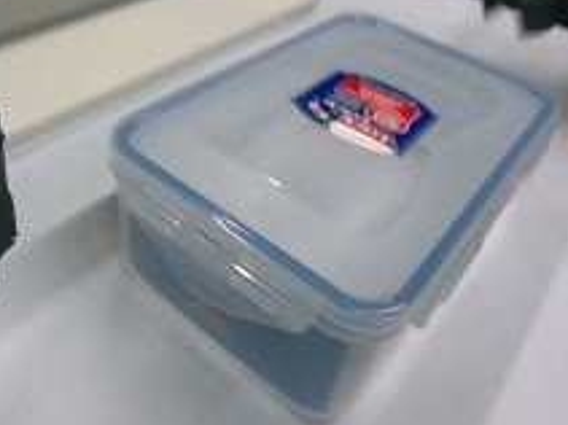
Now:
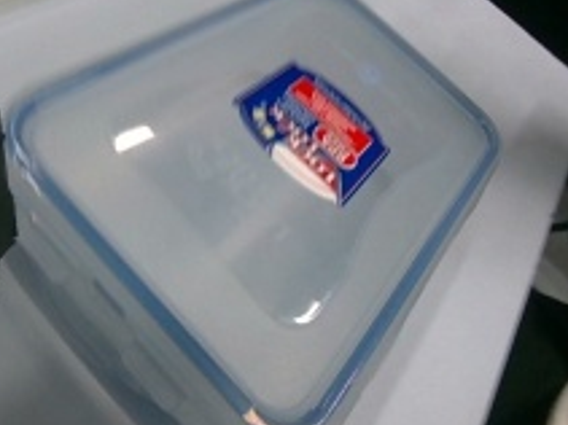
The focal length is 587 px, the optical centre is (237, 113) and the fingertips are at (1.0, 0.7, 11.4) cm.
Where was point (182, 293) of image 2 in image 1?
[267, 223]
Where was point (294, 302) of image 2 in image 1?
[367, 222]
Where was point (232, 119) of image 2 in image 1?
[291, 111]
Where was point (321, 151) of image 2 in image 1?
[373, 123]
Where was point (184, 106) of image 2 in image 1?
[251, 109]
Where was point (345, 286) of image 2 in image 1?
[414, 209]
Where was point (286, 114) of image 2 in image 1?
[337, 102]
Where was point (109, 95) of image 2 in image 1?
[191, 110]
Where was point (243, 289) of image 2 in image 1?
[320, 216]
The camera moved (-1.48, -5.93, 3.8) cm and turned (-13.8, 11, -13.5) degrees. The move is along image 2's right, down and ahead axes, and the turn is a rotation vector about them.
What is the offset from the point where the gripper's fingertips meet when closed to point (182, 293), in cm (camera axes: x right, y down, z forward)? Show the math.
In image 1: (267, 223)
Lens distortion: small
Without the rotation = (267, 223) rotated by (13.8, -11, 13.5) degrees = (145, 72)
Disparity in y = 72 - 293 = -221 px
Pixels from centre = 72 - 113 = -41 px
Depth = (focal length · move down - pixels from centre · move ahead) / disparity = (587 · (-5.93) - (-41) · 3.8) / (-221) = (-3480.91 - (-155.8)) / (-221) = -3325.11 / (-221) = 15.0 cm
Right of the camera = (x - centre x) · depth / focal length = (182 - 237) · 15.0 / 587 = -1.4 cm
Down from the camera = (y - centre y) · depth / focal length = (293 - 113) · 15.0 / 587 = 4.6 cm
From the fingertips = (right, down, depth) - fingertips = (-1.4, 4.6, 15.0) - (1.0, 0.7, 11.4) = (-2.4, 3.9, 3.6) cm
Between the fingers? no
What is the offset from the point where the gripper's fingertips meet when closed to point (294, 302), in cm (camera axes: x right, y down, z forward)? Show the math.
In image 1: (367, 222)
Lens distortion: small
Without the rotation = (367, 222) rotated by (13.8, -11, 13.5) degrees = (240, 93)
Disparity in y = 93 - 302 = -209 px
Pixels from centre = 93 - 113 = -20 px
Depth = (focal length · move down - pixels from centre · move ahead) / disparity = (587 · (-5.93) - (-20) · 3.8) / (-209) = (-3480.91 - (-76)) / (-209) = -3404.91 / (-209) = 16.3 cm
Right of the camera = (x - centre x) · depth / focal length = (294 - 237) · 16.3 / 587 = 1.6 cm
Down from the camera = (y - centre y) · depth / focal length = (302 - 113) · 16.3 / 587 = 5.2 cm
From the fingertips = (right, down, depth) - fingertips = (1.6, 5.2, 16.3) - (1.0, 0.7, 11.4) = (0.6, 4.5, 4.9) cm
Between the fingers? no
